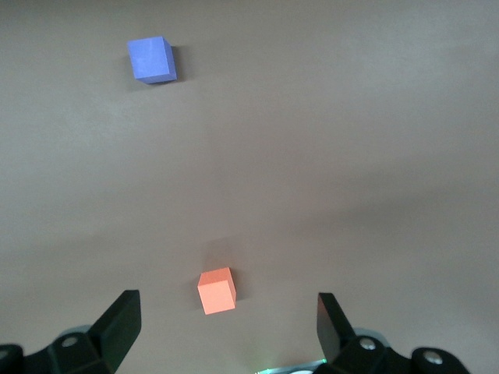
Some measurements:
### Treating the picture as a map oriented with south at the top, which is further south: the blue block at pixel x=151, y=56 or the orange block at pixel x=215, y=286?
the blue block

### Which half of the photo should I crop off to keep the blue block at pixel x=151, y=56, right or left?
right

